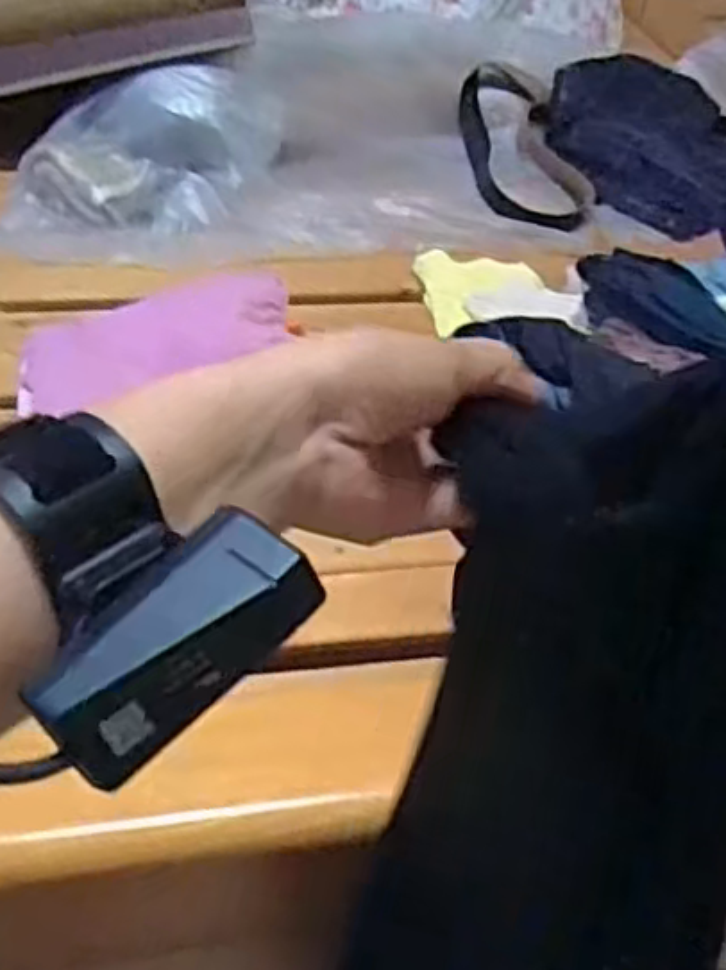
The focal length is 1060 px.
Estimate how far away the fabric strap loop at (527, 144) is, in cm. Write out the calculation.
Edge pixels: (478, 64), (567, 232)
True size ≈ 25.7 cm
Size in the image = √((567 - 478)² + (232 - 64)²) = 190 px
Depth = focal length × true size / size in the image = 1060 × 25.7 / 190 = 143.4 cm
